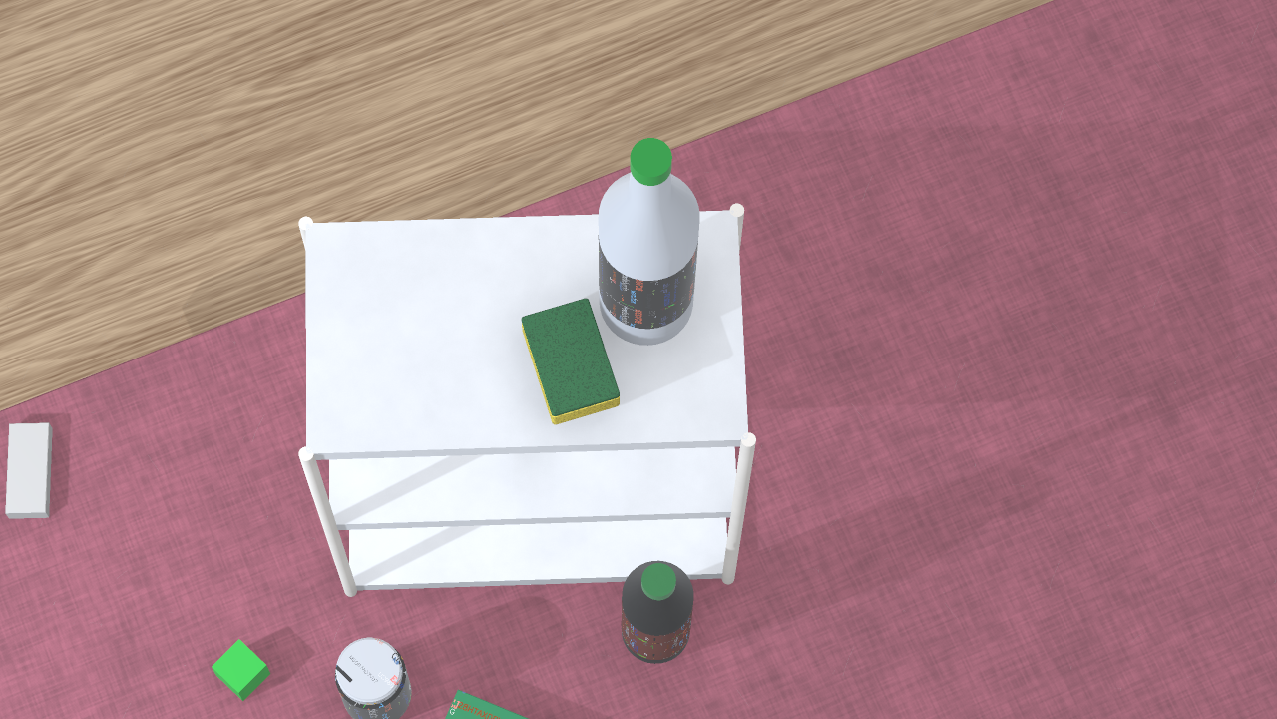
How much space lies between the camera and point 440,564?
279.6 cm

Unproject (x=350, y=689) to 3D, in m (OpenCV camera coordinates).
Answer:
(-0.254, 0.291, 2.671)

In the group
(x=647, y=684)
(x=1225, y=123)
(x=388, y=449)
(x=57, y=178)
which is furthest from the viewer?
(x=57, y=178)

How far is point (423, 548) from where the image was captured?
2801mm

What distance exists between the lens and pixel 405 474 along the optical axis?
260.5 cm

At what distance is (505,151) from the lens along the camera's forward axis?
3.788m

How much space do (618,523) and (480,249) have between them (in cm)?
44.8

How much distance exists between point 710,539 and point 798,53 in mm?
1176

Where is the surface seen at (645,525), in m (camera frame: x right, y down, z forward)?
(0.007, 0.154, 2.810)

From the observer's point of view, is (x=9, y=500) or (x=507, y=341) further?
(x=9, y=500)

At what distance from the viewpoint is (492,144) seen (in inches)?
149.24

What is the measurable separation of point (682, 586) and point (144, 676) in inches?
20.28

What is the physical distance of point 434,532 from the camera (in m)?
2.806

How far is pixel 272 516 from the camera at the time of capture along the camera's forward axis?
2828 millimetres

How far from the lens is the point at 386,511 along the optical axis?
102.15 inches

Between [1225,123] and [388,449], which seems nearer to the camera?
[388,449]

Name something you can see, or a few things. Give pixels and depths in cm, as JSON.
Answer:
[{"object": "jar", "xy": [372, 680], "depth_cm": 267.4}, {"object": "sponge", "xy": [570, 360], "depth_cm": 238.8}]

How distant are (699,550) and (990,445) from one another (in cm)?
29.6
